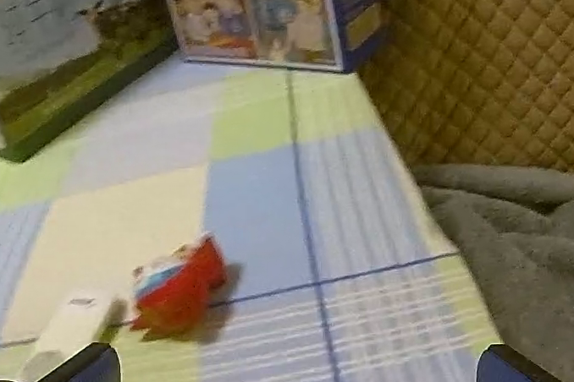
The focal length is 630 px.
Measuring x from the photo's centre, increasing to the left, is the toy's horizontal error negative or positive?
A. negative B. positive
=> B.
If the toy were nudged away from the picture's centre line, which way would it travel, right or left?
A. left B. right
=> A.
